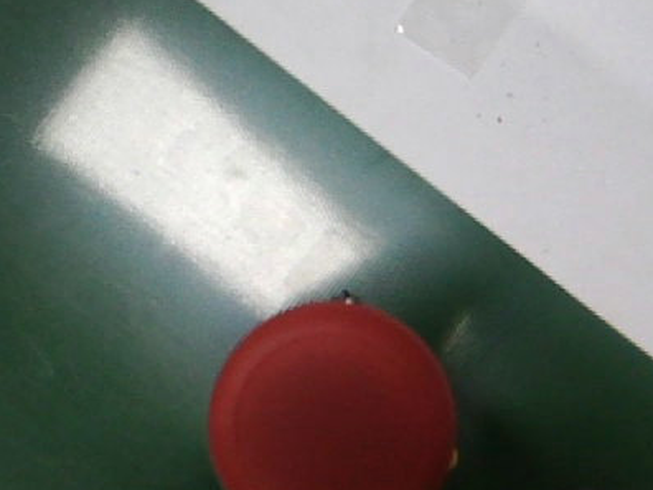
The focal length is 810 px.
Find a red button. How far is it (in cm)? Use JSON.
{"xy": [332, 416], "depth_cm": 13.7}
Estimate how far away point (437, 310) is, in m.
0.197
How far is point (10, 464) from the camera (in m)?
0.207
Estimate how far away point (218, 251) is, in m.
0.203
